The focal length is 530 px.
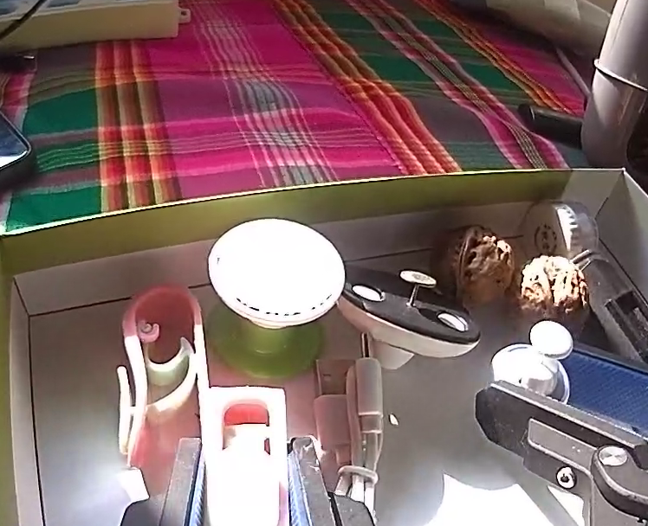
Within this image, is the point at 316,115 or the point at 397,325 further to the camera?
the point at 316,115

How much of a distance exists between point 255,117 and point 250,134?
18mm

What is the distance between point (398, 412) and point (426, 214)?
0.069 m

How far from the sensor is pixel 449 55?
356 millimetres

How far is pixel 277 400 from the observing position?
0.120 meters

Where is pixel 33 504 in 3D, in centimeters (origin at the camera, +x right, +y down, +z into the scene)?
(-6.9, 5.8, 10.5)

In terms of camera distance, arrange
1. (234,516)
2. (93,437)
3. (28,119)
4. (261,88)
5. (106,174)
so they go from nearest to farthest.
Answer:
(234,516) < (93,437) < (106,174) < (28,119) < (261,88)

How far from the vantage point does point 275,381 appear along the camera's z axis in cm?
14.6

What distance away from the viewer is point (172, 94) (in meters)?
0.246

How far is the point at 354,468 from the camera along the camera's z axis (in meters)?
0.129

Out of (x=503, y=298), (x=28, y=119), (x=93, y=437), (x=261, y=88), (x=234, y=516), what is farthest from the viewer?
(x=261, y=88)

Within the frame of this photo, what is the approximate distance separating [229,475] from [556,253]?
14.7 cm

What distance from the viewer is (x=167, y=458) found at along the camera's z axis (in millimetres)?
122

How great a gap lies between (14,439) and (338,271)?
0.094 m

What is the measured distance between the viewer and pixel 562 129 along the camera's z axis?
0.293 meters

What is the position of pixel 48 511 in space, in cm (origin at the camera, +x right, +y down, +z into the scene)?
(-6.7, 6.1, 10.8)

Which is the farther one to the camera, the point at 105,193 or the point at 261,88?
the point at 261,88

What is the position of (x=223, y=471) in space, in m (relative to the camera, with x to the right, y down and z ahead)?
(-0.020, 0.043, 0.104)

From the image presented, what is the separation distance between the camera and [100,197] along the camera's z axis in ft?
0.620

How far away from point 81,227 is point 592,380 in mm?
153

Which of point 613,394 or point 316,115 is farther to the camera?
point 316,115

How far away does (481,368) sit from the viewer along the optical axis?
165 mm

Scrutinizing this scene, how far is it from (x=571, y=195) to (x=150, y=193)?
0.169 meters
